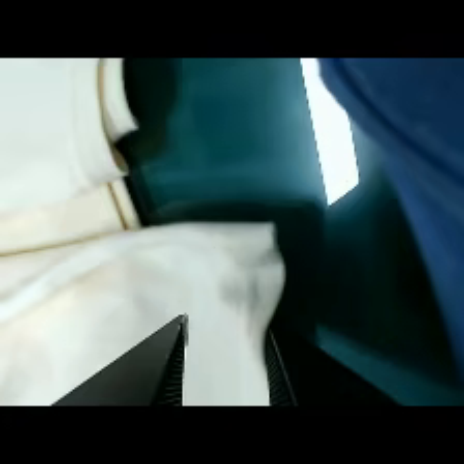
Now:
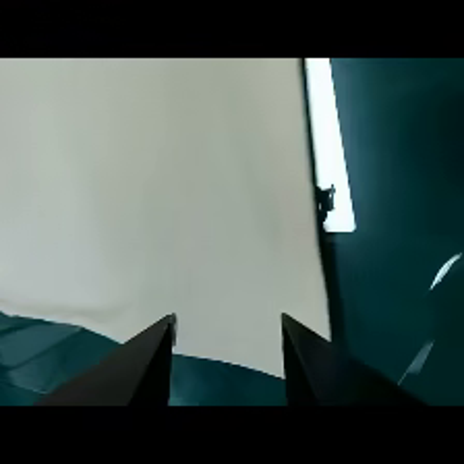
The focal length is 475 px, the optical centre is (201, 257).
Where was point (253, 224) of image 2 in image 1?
out of view
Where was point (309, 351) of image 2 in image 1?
on the gripper
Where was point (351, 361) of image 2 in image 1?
on the gripper
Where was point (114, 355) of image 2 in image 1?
on the gripper
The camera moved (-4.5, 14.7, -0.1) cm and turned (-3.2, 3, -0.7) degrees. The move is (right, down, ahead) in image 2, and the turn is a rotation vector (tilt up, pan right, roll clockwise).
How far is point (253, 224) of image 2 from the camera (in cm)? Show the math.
In image 1: out of view, so can't triangulate
Depth ≈ 26.8 cm
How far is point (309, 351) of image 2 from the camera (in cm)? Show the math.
In image 1: it moves with the camera, so can't triangulate
Depth ≈ 14.0 cm
